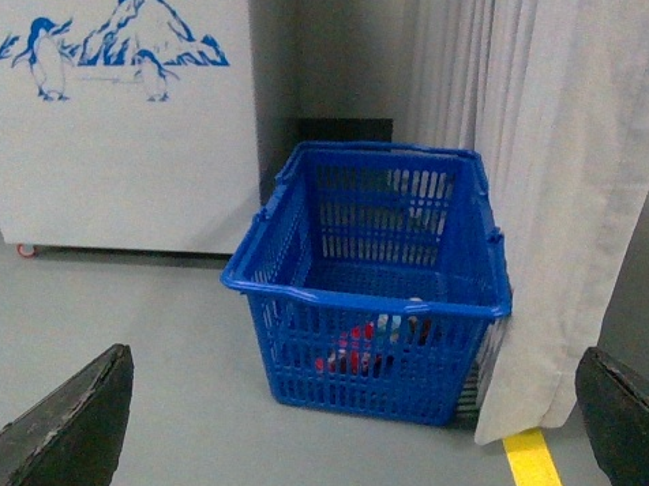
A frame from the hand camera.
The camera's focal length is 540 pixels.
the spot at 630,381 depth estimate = 8.8 centimetres
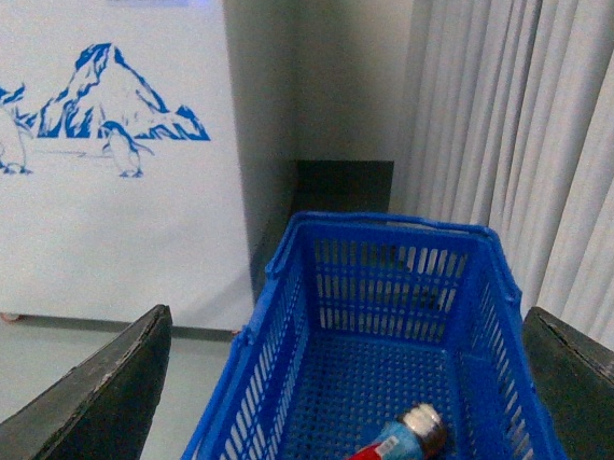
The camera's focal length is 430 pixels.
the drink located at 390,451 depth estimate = 53.6 centimetres
